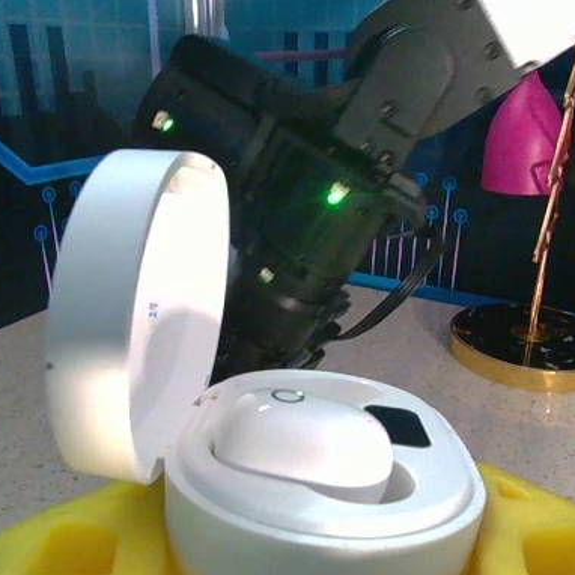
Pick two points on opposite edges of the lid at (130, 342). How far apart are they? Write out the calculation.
Physical size ≈ 3.6 cm
Edge pixels: (112, 478), (157, 151)
Size in pixels = √((157 − 112)² + (478 − 151)²) = 330 px
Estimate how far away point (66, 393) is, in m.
0.057
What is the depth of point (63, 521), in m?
0.067
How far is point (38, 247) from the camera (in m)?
0.635
